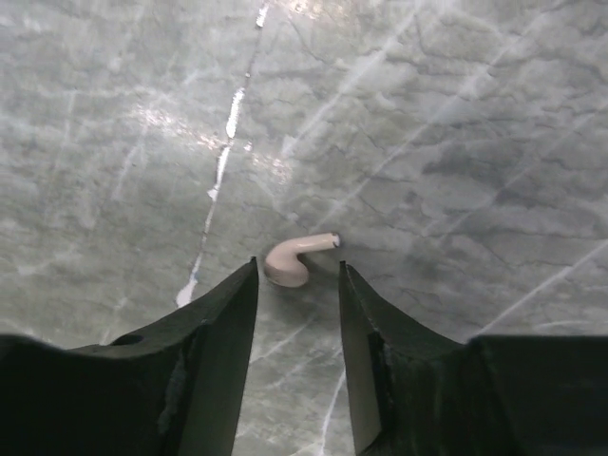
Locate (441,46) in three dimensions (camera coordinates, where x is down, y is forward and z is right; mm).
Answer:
(-58, 119, 42)

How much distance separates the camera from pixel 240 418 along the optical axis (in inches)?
7.58

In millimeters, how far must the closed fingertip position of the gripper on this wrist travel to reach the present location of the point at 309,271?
8

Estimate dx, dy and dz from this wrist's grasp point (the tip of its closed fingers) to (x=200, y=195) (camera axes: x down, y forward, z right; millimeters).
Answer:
(-31, 3, -39)

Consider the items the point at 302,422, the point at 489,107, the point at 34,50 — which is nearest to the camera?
the point at 489,107

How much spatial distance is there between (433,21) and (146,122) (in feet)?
0.359

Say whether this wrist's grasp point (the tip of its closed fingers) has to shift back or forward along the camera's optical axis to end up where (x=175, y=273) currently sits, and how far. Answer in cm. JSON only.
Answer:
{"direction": "forward", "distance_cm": 1.9}

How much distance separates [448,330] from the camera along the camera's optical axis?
154mm

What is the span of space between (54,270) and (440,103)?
0.188 meters

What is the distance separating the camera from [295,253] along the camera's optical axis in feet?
0.494

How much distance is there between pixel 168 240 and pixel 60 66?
0.079 meters

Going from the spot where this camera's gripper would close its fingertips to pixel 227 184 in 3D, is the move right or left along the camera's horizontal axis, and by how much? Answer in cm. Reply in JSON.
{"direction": "left", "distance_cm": 2.8}

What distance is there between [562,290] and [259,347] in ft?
0.419

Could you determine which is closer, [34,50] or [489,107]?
[489,107]

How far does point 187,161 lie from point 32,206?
0.273 feet

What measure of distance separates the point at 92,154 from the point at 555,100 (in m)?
0.173

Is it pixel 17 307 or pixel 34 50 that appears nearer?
pixel 34 50

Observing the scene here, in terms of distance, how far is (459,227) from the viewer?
0.138 m

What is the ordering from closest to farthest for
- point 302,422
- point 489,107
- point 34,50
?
1. point 489,107
2. point 34,50
3. point 302,422

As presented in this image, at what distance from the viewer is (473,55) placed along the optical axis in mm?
118

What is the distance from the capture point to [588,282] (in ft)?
0.448

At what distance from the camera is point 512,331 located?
0.149 m

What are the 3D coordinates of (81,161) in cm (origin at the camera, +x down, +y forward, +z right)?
(-2.7, 15.7, -9.7)

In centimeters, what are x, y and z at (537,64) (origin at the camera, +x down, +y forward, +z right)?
(-5.1, 11.6, 7.1)

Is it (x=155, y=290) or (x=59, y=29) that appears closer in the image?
(x=59, y=29)

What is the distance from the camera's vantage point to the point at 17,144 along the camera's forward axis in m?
0.160

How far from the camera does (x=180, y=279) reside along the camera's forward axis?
0.553ft
